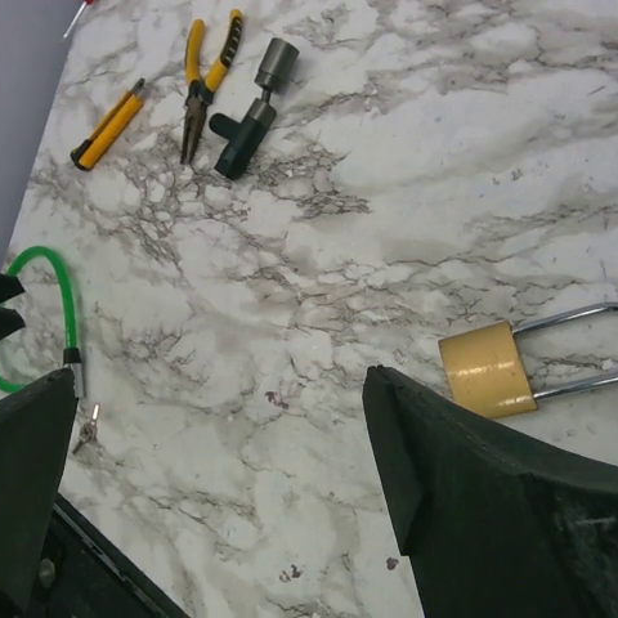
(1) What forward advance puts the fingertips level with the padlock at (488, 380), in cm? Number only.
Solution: 8.5
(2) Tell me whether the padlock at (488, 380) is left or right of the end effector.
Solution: right
